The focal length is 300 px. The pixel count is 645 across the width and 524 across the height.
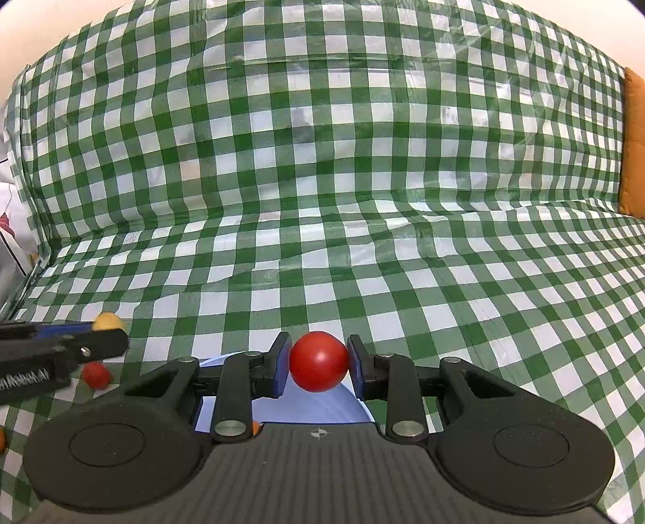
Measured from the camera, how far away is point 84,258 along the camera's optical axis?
16.35 inches

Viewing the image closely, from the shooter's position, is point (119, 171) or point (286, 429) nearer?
point (286, 429)

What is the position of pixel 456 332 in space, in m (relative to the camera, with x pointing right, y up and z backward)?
(0.143, -0.066, -0.290)

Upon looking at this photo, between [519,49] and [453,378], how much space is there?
64.3cm

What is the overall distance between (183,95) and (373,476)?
19.30 inches

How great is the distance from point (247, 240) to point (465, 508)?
1.350ft

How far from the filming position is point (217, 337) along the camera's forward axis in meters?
0.299

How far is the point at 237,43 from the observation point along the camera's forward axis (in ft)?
1.126

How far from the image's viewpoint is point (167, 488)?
0.121ft

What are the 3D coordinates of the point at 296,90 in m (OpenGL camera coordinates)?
(-0.037, 0.273, -0.398)

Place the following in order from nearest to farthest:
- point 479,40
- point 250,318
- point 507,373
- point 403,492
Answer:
1. point 403,492
2. point 507,373
3. point 250,318
4. point 479,40

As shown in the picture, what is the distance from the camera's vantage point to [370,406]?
0.709 ft

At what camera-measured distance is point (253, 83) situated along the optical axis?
1.251 ft

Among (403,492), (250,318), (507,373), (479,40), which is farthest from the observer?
(479,40)

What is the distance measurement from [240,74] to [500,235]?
1.564 ft

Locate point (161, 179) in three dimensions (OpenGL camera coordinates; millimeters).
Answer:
(-263, 150, -431)

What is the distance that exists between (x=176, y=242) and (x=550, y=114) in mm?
747

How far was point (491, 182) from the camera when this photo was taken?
1.572 ft

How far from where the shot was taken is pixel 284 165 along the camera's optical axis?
449mm

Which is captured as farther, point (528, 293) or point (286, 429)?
point (528, 293)

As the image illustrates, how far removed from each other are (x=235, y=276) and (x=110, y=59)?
0.442m

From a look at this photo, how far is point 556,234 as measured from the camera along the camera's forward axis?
16.49 inches
